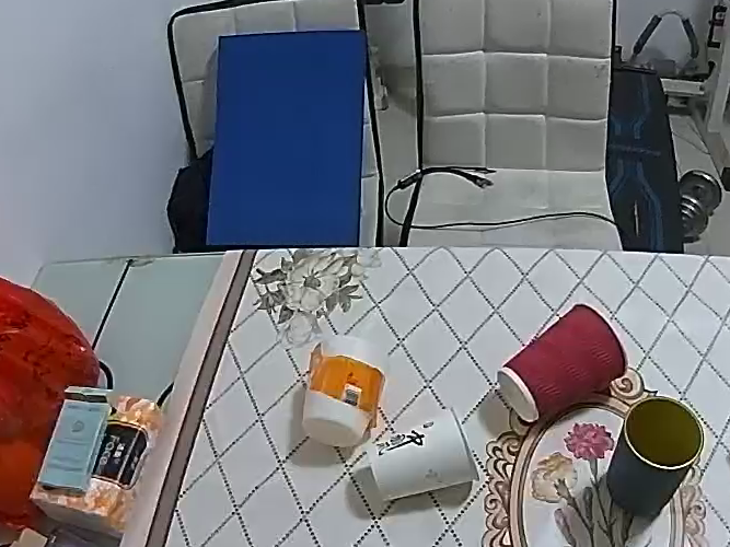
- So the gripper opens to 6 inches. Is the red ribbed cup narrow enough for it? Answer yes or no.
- Yes.
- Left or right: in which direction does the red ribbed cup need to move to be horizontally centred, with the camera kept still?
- Left.
